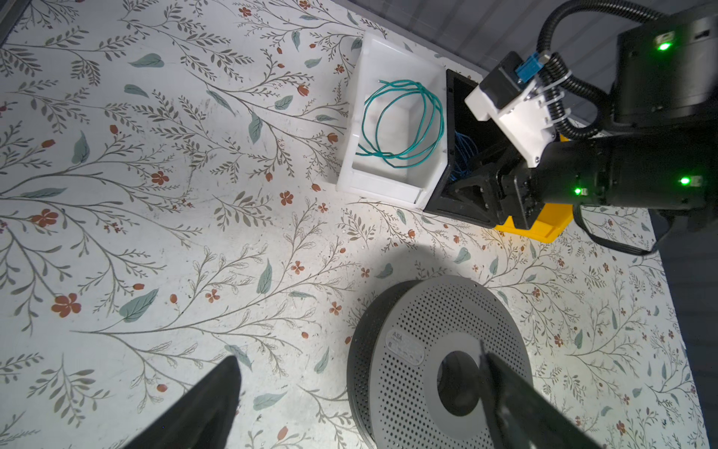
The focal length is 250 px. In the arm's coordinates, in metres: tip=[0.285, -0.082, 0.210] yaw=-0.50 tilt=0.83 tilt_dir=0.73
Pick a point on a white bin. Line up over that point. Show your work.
White bin: at (373, 182)
Spot straight below the gripper: (294, 332)
Error right in the picture: about 0.078 m
Error up in the picture: about 0.158 m
Picture right, in the arm's axes = (cos(yaw), sin(yaw)) = (cos(-0.50), sin(-0.50)) = (0.878, -0.479)
Picture up, in the arm's axes = (-sin(yaw), cos(yaw)) = (0.479, 0.878)
Move = error right * picture right + error up * picture up = 0.078 * (0.878, -0.479) + 0.158 * (0.479, 0.878) = (0.144, 0.101) m
Goal = tip + move = (0.285, -0.082) + (0.144, 0.101) = (0.429, 0.019) m
Length of the move = sqrt(0.144^2 + 0.101^2) = 0.176 m
Already lined up (within 0.02 m)? 0.176 >= 0.02, so no
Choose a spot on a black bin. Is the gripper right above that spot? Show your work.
Black bin: at (451, 210)
Spot straight below the gripper: (294, 332)
Error right in the picture: about 0.200 m
Error up in the picture: about 0.143 m
Picture right, in the arm's axes = (cos(yaw), sin(yaw)) = (cos(-0.50), sin(-0.50)) = (0.878, -0.479)
Picture up, in the arm's axes = (-sin(yaw), cos(yaw)) = (0.479, 0.878)
Move = error right * picture right + error up * picture up = 0.200 * (0.878, -0.479) + 0.143 * (0.479, 0.878) = (0.244, 0.030) m
Goal = tip + move = (0.285, -0.082) + (0.244, 0.030) = (0.529, -0.052) m
Length of the move = sqrt(0.244^2 + 0.030^2) = 0.246 m
Lined up (within 0.02 m)? 0.246 >= 0.02, so no
